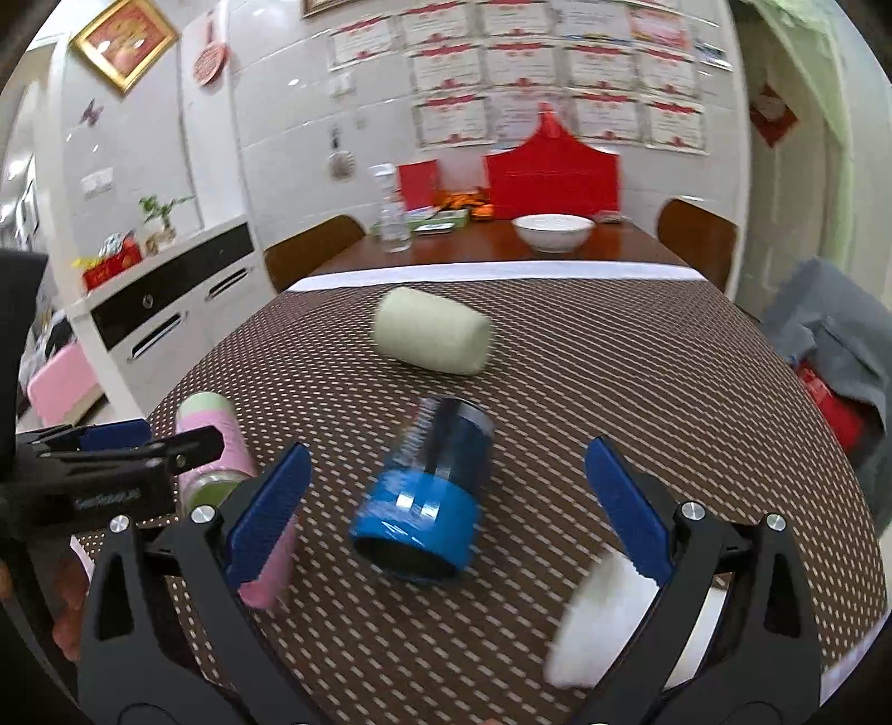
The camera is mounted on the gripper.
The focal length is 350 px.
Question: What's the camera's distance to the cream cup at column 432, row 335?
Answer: 32.6 centimeters

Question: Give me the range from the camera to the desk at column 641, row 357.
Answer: 33.6 centimeters

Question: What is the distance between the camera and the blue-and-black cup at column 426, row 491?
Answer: 16.7 centimeters

